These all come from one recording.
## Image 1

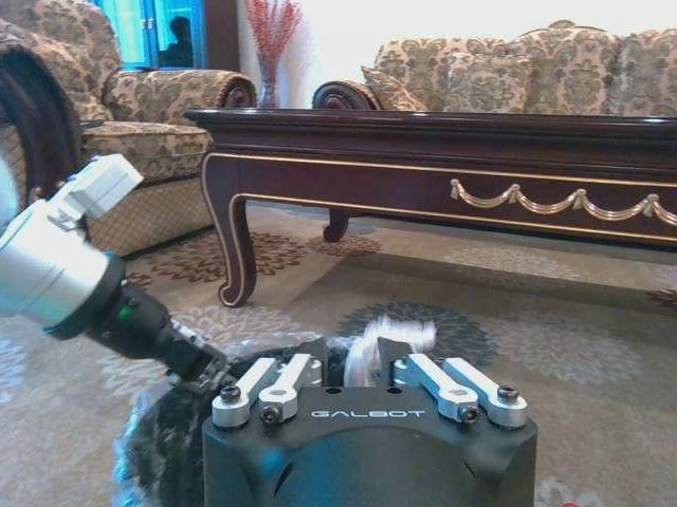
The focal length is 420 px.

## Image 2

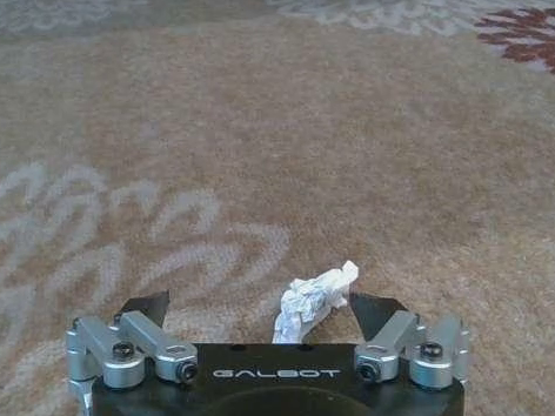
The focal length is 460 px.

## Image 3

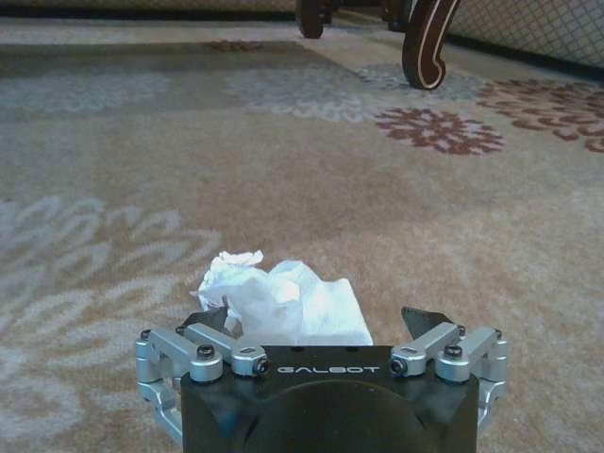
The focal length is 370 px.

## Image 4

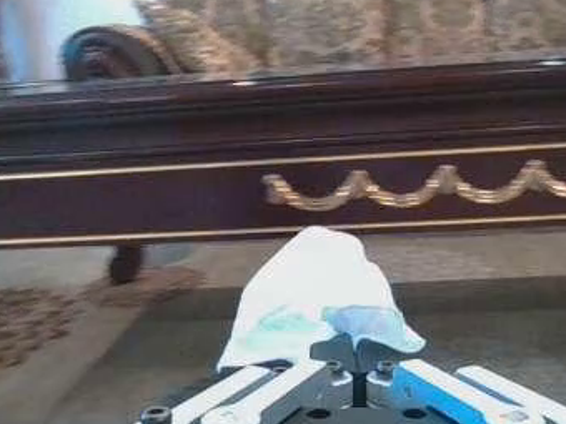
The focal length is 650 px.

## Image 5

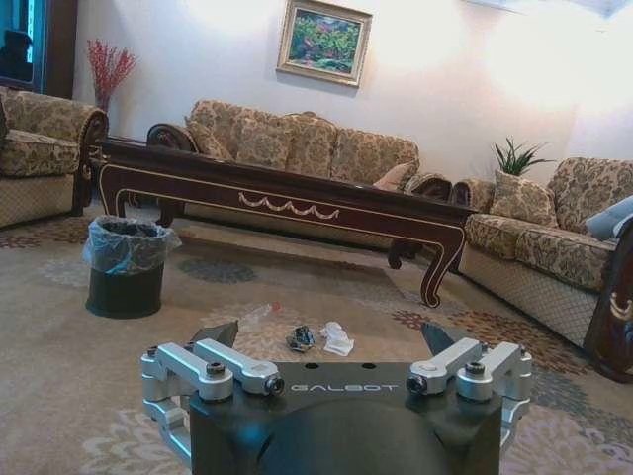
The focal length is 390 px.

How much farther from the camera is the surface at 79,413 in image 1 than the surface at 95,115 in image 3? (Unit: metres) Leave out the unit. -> 0.117
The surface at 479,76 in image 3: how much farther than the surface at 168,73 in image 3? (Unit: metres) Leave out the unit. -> 0.133
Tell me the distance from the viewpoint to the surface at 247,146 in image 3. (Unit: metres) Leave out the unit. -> 0.531
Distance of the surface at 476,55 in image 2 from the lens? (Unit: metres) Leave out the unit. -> 0.496
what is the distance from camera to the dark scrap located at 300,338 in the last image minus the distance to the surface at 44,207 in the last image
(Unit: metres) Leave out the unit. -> -0.797
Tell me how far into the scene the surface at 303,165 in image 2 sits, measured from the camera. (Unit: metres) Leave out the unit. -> 0.339
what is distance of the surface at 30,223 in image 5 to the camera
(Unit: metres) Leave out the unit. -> 2.043
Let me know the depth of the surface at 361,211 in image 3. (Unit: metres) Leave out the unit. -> 0.403
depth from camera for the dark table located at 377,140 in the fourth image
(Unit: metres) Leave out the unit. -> 0.819
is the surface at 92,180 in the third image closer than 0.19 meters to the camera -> no
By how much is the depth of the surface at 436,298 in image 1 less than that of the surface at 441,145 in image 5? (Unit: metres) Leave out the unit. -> 2.607
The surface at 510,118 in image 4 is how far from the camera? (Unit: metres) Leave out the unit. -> 0.786
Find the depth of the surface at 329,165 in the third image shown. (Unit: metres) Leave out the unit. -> 0.493
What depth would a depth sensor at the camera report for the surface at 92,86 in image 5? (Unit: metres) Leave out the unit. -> 3.559
